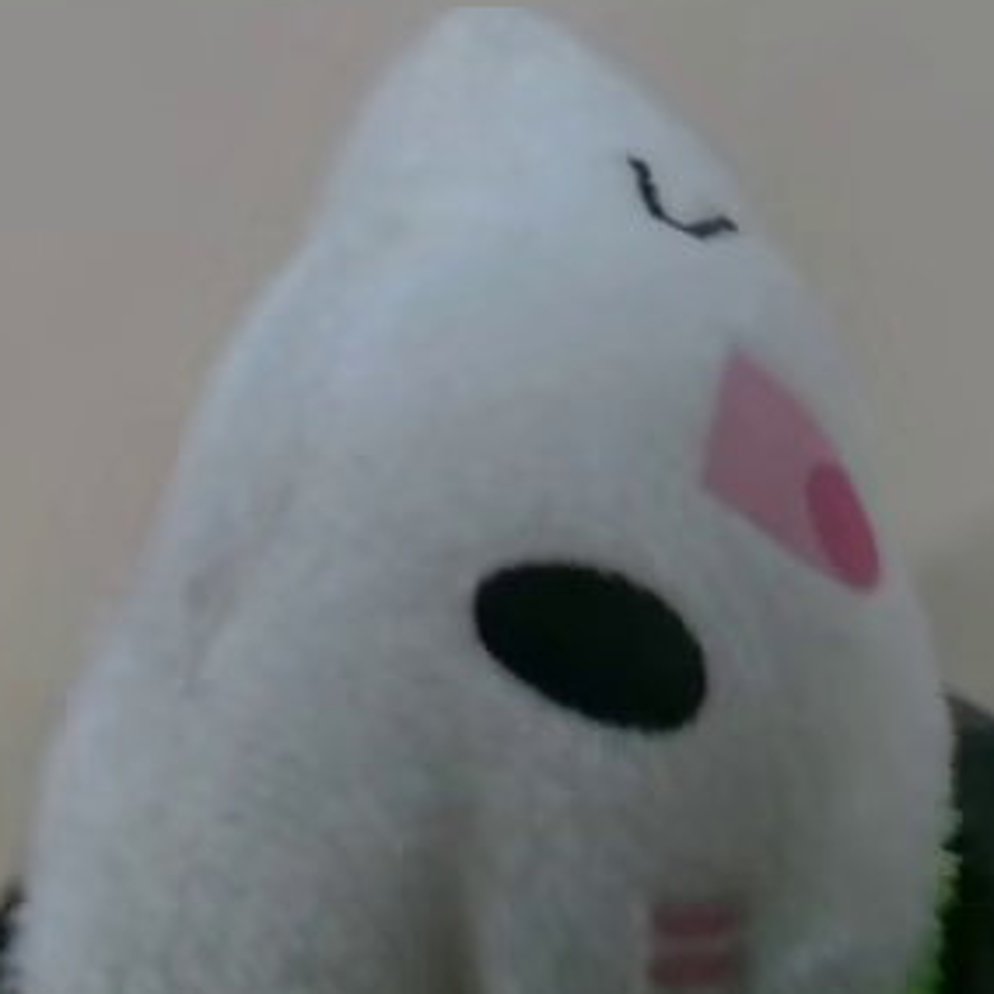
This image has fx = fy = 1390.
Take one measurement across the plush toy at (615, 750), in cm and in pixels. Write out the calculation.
Actual size ≈ 4.2 cm
Edges: (68, 717), (945, 770)
Size in pixels = √((945 − 68)² + (770 − 717)²) = 879 px
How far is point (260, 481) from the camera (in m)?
0.068
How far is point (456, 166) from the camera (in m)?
0.081
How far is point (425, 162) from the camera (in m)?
0.083
